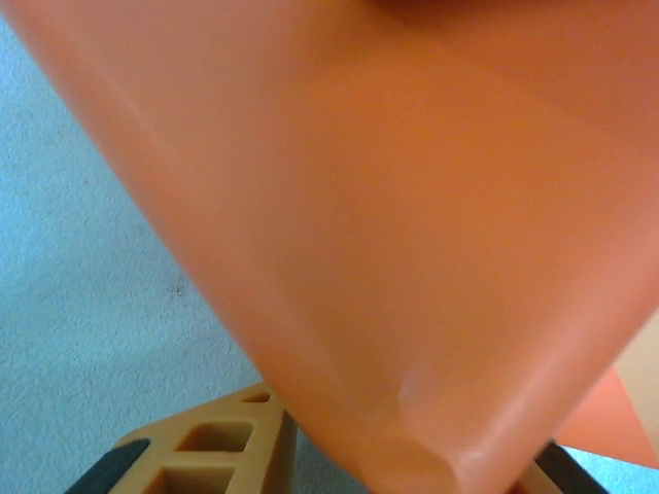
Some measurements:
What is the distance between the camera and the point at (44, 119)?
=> 11.9 cm from the camera.
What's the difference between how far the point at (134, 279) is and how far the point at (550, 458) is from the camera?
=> It's 5.1 cm farther away.
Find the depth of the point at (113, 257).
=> The depth is 11.0 cm.
